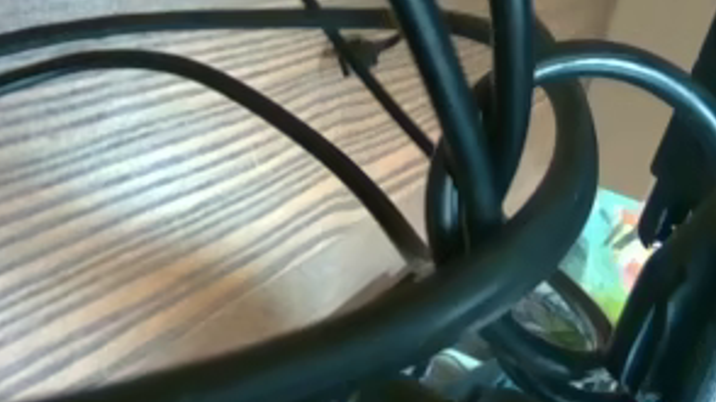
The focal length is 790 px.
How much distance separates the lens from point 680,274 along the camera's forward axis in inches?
3.08

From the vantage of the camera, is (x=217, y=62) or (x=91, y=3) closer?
(x=91, y=3)

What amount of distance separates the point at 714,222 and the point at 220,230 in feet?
0.948

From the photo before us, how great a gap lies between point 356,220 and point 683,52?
512 mm

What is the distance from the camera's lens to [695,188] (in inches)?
6.17

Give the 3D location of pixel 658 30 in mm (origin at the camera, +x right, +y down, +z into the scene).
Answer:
(326, -185, 815)

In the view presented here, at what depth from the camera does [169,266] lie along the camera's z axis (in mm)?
333

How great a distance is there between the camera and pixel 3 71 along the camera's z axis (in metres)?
0.231

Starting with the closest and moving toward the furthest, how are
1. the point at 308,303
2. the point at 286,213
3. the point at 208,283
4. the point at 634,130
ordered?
the point at 208,283, the point at 286,213, the point at 308,303, the point at 634,130

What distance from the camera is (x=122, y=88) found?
0.892 ft

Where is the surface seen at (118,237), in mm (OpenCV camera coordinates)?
(-85, 13, 300)

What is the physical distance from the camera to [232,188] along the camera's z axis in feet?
1.146

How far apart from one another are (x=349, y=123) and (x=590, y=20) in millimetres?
449

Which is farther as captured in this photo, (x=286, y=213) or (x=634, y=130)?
(x=634, y=130)

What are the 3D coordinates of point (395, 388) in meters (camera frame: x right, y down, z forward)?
(0.024, 0.113, 0.486)

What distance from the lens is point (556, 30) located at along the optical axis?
2.225 ft

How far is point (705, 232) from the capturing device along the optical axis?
8.0cm

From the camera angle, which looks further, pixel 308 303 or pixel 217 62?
pixel 308 303

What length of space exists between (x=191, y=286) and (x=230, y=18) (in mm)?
118

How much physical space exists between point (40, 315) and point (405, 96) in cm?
24.4

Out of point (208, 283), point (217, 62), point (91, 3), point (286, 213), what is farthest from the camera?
point (286, 213)

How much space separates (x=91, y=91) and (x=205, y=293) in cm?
12.9

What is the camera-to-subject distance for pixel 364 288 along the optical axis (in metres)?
0.521
